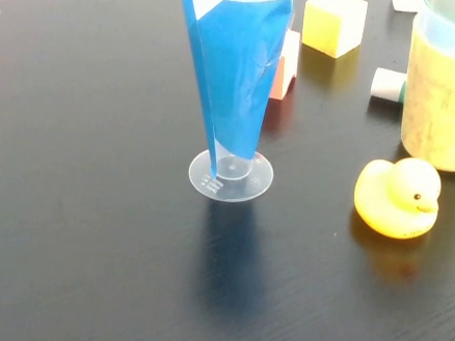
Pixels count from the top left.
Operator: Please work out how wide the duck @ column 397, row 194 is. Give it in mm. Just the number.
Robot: 49
